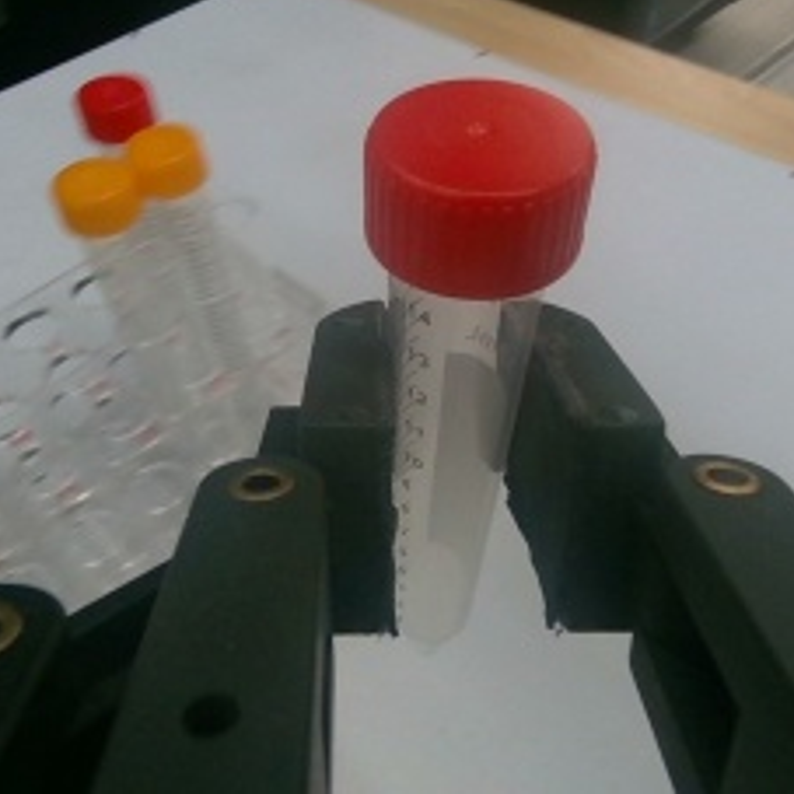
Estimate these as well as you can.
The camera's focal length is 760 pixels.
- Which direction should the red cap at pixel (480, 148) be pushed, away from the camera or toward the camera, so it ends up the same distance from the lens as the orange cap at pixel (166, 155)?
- away from the camera
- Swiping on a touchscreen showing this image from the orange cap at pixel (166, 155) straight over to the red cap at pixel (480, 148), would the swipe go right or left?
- right
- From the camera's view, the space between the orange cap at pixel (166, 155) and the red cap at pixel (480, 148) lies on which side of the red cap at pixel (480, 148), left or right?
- left
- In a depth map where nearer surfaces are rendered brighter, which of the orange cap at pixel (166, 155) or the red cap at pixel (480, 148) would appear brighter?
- the red cap
